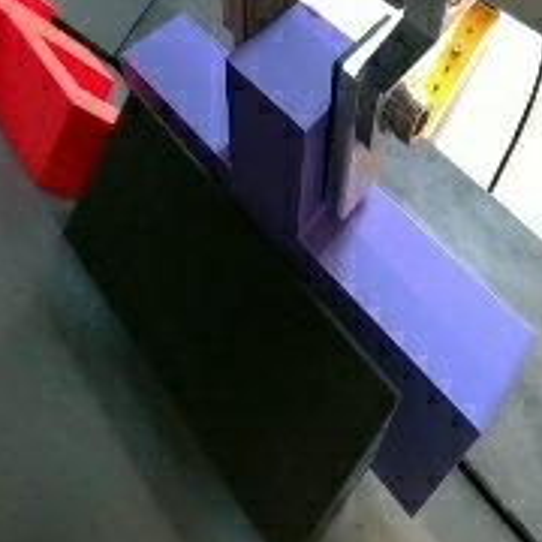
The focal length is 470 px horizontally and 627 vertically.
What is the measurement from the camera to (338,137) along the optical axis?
0.392ft

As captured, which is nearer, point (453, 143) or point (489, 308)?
point (489, 308)

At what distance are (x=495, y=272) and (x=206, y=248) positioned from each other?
0.331m

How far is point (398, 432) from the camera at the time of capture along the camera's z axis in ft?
0.473

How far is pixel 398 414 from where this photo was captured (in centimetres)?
14.0

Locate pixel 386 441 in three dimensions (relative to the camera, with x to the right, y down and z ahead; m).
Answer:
(0.037, 0.040, 0.150)

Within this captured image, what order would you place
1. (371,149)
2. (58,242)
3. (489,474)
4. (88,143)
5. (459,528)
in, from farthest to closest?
(489,474) > (459,528) > (88,143) > (58,242) > (371,149)

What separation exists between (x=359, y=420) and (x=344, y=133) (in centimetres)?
5.6

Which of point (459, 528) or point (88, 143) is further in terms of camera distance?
point (459, 528)

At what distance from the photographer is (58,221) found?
180 mm

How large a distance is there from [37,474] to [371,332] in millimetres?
86

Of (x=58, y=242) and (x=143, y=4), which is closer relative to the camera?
(x=58, y=242)

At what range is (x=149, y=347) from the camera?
0.156m

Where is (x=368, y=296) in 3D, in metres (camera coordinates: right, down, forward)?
(0.028, 0.005, 0.134)

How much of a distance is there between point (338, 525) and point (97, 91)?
0.684 feet

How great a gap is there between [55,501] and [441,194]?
40.8cm

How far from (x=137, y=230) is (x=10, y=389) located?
0.063 meters

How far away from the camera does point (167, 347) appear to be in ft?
0.503

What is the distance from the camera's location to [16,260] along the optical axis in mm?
145

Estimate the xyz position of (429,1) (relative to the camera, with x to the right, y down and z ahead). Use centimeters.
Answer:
(3.2, -4.1, 9.4)

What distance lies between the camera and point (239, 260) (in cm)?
14.4

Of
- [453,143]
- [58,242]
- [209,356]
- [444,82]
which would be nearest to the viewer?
[209,356]

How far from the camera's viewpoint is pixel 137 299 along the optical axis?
160 mm
